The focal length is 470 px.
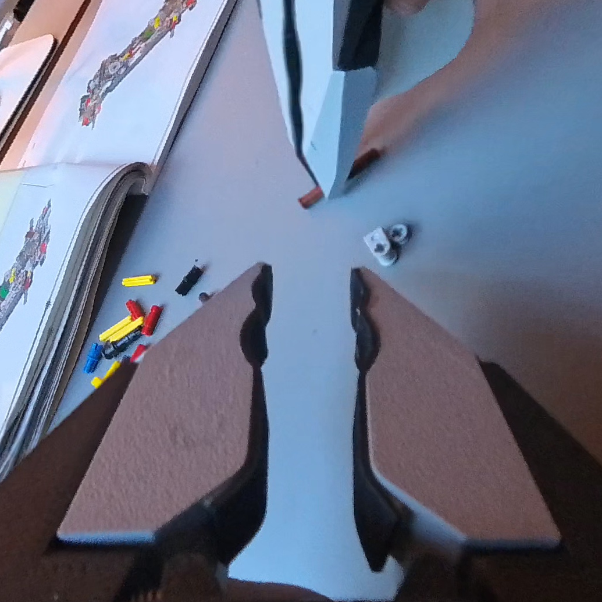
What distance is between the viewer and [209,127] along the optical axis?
28.2 cm

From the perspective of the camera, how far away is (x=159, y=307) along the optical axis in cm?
23.7

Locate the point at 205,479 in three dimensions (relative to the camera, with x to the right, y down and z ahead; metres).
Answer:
(-0.014, 0.027, 0.071)

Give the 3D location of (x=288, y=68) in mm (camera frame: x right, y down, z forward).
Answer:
(-4, -85, 175)

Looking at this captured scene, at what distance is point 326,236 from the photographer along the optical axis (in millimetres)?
200

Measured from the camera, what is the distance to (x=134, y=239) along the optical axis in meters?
0.276

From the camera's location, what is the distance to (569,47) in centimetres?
17.3

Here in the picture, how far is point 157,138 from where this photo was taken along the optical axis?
0.986 feet

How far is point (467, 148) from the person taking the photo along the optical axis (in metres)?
0.180

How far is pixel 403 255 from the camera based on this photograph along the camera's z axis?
0.577 ft

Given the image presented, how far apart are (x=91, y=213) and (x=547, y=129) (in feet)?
0.735

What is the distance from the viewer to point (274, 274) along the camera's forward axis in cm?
20.8

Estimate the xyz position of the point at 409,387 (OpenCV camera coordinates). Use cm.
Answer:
(2.1, 1.6, 8.7)
